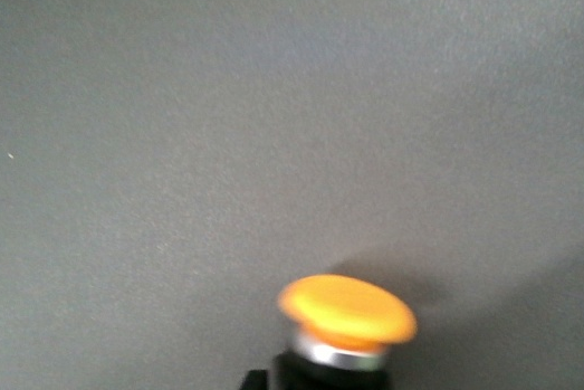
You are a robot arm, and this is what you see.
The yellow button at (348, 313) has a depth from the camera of 5 inches.
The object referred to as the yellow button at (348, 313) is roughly 2 inches long.
